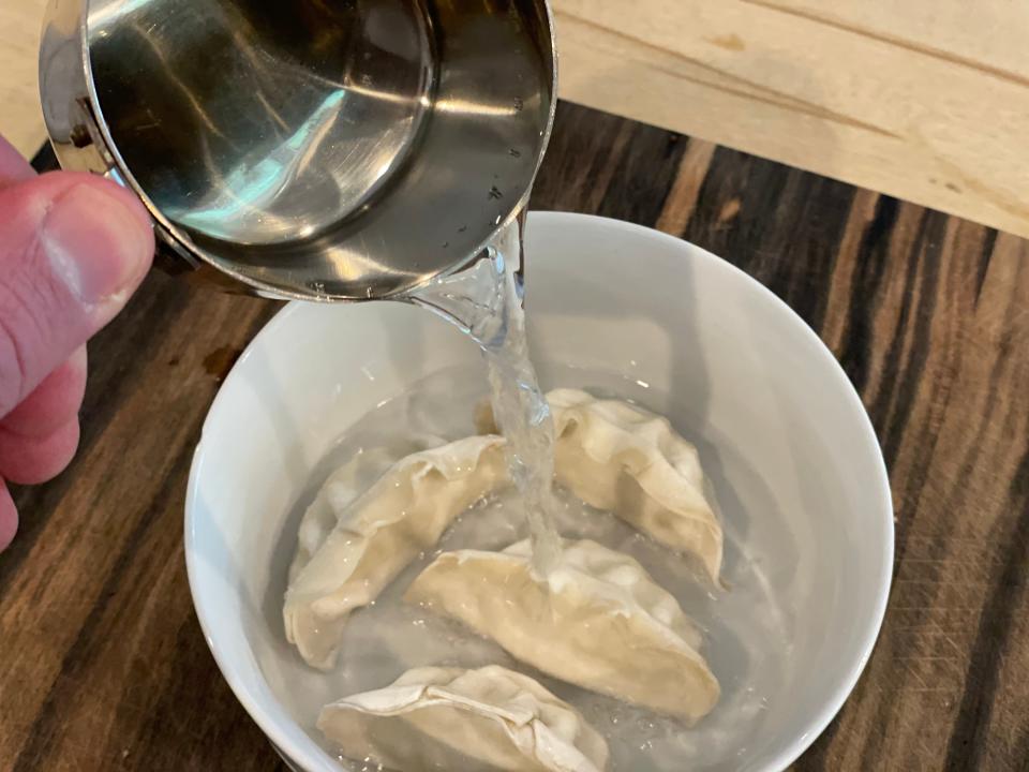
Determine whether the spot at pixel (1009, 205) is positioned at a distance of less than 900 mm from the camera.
Yep.
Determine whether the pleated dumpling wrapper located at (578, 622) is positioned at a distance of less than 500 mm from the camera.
Yep.
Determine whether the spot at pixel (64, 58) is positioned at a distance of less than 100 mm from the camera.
Nope.
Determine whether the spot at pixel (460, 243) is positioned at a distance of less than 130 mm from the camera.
Nope.
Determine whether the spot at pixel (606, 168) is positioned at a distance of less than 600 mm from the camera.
Yep.
